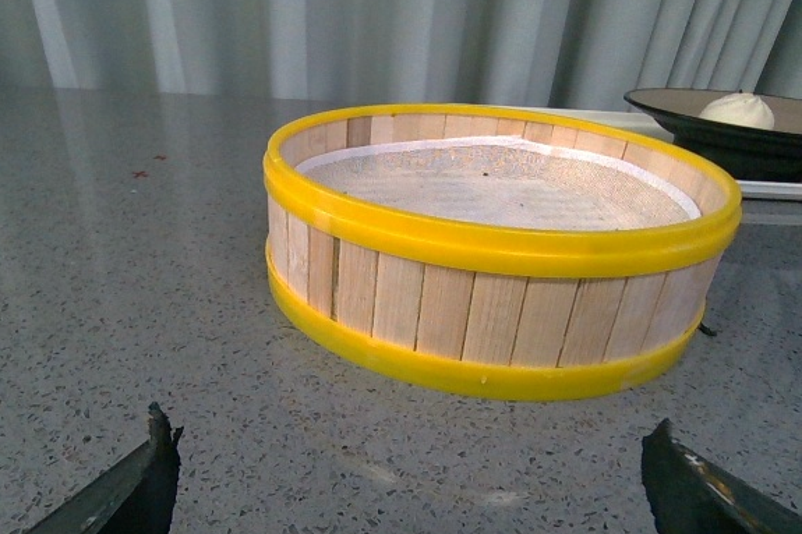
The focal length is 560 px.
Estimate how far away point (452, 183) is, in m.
0.35
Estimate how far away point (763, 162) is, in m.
0.38
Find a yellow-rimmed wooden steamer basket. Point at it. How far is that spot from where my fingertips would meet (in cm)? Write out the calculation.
Where the fingertips would meet: at (404, 453), depth ≈ 10.2 cm
Yellow-rimmed wooden steamer basket: at (456, 306), depth ≈ 19.7 cm
Ahead = object depth − fingertip depth = 19.7 − 10.2 = 9.5 cm
Right of the fingertips ≈ 2.7 cm
Down from the fingertips ≈ -3.2 cm
Distance = √(ahead² + right² + down²) = √(9.5² + 2.7² + (-3.2)²) = 10.4 cm
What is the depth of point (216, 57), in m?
0.71
